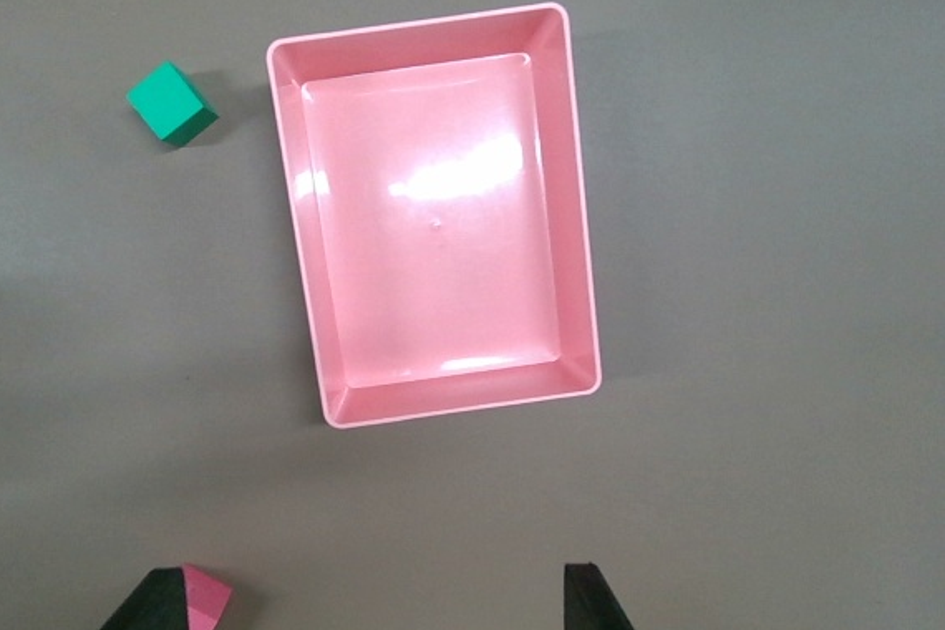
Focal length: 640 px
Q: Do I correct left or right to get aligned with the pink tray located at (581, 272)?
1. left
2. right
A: 2
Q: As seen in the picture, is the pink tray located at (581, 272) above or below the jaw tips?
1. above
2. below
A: 1
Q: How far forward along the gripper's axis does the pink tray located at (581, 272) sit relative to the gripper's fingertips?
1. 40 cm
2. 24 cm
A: 1
